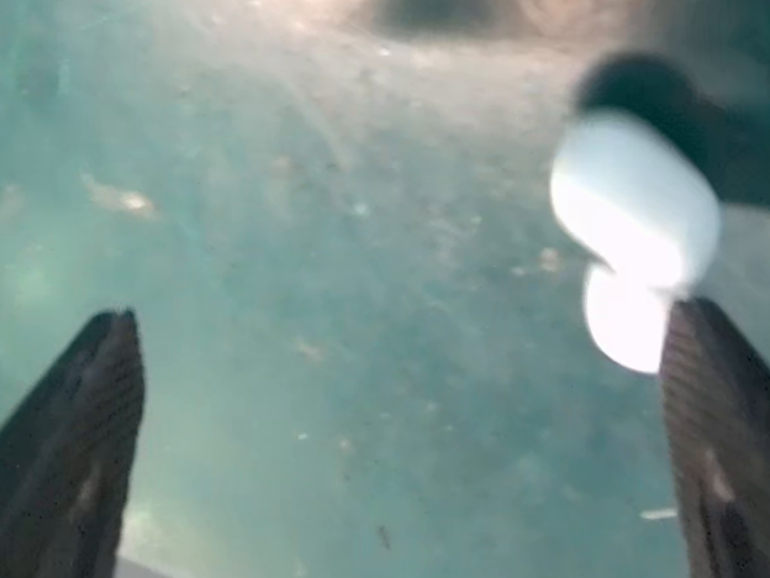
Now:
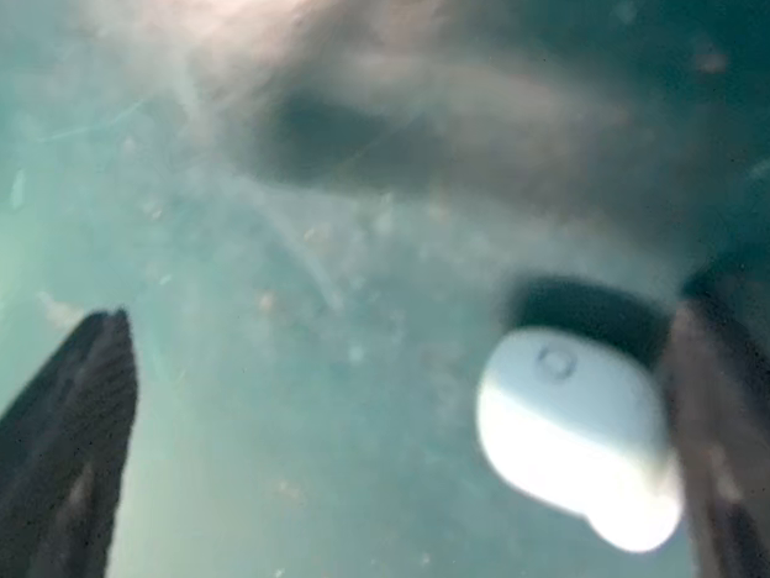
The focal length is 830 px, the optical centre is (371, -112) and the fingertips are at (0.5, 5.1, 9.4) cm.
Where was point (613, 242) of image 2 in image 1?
[580, 75]
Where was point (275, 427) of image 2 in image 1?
[294, 288]
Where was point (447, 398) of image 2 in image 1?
[444, 242]
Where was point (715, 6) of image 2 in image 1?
out of view
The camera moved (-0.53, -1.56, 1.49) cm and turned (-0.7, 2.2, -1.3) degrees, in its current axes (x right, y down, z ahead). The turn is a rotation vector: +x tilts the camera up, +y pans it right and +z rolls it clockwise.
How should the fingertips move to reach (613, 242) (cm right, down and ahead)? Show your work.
Match in image 1: (580, 75)
Lens distortion: small
With the camera's turn undone = (580, 75) rotated by (0.7, -2.2, 1.3) degrees = (542, 67)
Shift in y = 67 − 242 = -175 px
Pixels from centre = 67 − (-112) = 179 px
Depth = (focal length × move down − pixels from centre × move ahead) ÷ shift = (830 × (-1.56) − 179 × 1.49) ÷ (-175) = (-1294.8 − 266.71) ÷ (-175) = -1561.51 ÷ (-175) = 8.9 cm
Right of the camera ≈ 2.6 cm
Down from the camera ≈ 3.5 cm
From the fingertips = (right, down, depth) − fingertips = (2.6, 3.5, 8.9) − (0.5, 5.1, 9.4) = (2.1, -1.6, -0.5) cm
Between the fingers? maybe
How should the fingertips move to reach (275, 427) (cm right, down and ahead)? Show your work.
Match in image 1: (294, 288)
Lens distortion: small
With the camera's turn undone = (294, 288) rotated by (0.7, -2.2, 1.3) degrees = (253, 275)
Shift in y = 275 − 427 = -152 px
Pixels from centre = 275 − (-112) = 387 px
Depth = (focal length × move down − pixels from centre × move ahead) ÷ shift = (830 × (-1.56) − 387 × 1.49) ÷ (-152) = (-1294.8 − 576.63) ÷ (-152) = -1871.43 ÷ (-152) = 12.3 cm
Right of the camera ≈ -1.4 cm
Down from the camera ≈ 7.5 cm
From the fingertips = (right, down, depth) − fingertips = (-1.4, 7.5, 12.3) − (0.5, 5.1, 9.4) = (-1.9, 2.4, 2.9) cm
Between the fingers? no
